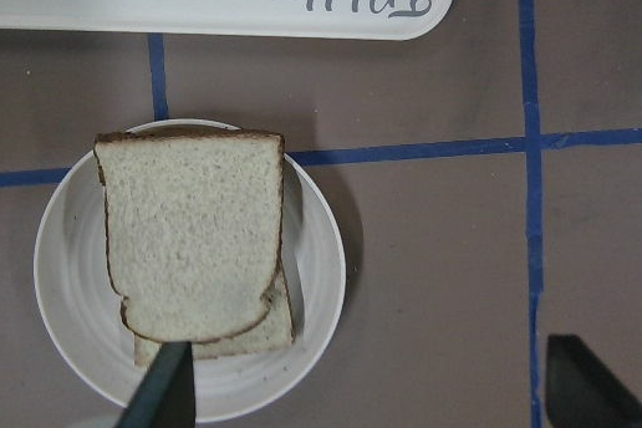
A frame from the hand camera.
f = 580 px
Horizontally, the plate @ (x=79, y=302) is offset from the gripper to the left.
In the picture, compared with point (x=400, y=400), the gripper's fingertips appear higher.
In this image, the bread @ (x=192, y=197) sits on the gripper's left.
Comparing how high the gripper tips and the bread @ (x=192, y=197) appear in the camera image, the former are lower.
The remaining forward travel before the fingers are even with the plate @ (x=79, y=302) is 8.6 in.
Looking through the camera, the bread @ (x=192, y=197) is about 13.5 in away.
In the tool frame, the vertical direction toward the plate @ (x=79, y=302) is down.
